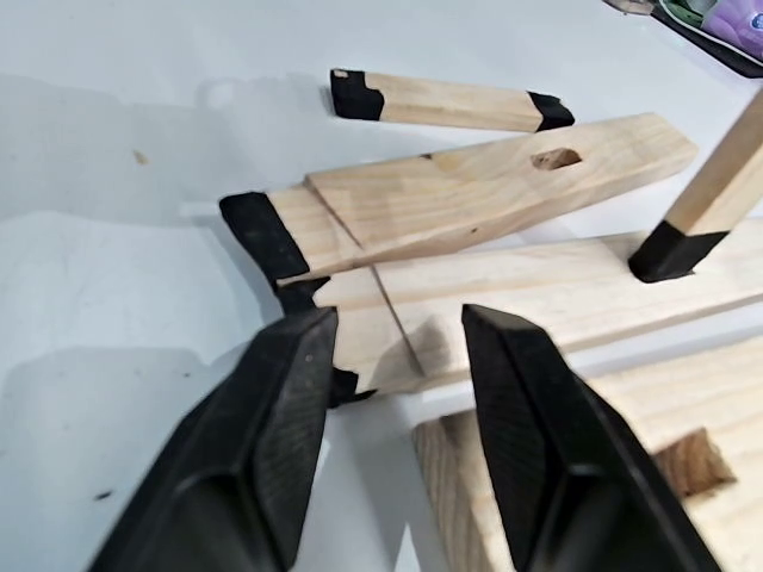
true width of the short crossbar:
3cm
Euclidean distance the short crossbar at x=446, y=101 to the leg at x=703, y=197:
14cm
